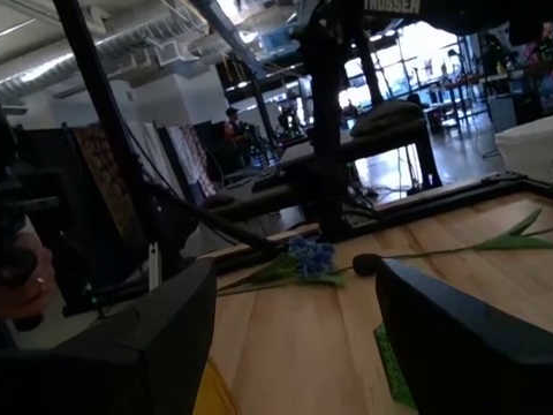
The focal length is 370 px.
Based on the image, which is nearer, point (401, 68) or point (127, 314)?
point (127, 314)

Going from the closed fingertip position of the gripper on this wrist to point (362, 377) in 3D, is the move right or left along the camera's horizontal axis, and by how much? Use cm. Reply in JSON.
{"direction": "right", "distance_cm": 7.7}

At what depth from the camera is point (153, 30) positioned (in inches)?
168.51

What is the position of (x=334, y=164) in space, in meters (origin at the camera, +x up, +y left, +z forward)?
(0.081, -0.109, 0.717)

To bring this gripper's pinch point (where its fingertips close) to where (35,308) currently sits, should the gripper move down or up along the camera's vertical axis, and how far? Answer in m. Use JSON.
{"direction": "down", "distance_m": 0.073}

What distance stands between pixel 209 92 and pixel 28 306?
503.9 centimetres

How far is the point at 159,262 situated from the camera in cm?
75.7

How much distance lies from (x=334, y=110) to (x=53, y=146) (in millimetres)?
3060

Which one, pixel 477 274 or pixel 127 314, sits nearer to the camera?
pixel 127 314

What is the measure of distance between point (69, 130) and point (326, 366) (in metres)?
3.531

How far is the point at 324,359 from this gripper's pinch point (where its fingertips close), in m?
0.346

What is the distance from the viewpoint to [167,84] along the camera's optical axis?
502.9 cm

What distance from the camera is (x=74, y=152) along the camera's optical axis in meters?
3.263

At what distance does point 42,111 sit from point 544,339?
17.365 feet

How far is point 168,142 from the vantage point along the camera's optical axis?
5.209m

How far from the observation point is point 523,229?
0.559 metres

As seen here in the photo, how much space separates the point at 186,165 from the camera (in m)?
5.314

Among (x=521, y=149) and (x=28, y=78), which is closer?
(x=521, y=149)

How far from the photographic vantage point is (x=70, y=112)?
4.620 m

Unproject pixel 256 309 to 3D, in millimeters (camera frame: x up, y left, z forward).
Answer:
(-159, 32, 586)

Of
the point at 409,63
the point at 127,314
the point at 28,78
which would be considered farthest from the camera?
the point at 409,63

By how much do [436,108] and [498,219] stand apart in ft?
14.878

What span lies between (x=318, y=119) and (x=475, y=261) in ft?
1.101

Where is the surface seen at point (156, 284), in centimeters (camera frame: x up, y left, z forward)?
(-15.1, 23.7, 73.1)

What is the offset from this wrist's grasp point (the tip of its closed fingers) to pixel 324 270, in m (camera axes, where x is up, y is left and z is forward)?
(-0.083, -0.070, 0.504)

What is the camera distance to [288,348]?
45.8 centimetres

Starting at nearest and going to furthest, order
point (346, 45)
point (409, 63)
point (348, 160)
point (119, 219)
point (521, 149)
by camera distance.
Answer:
point (346, 45), point (348, 160), point (521, 149), point (119, 219), point (409, 63)
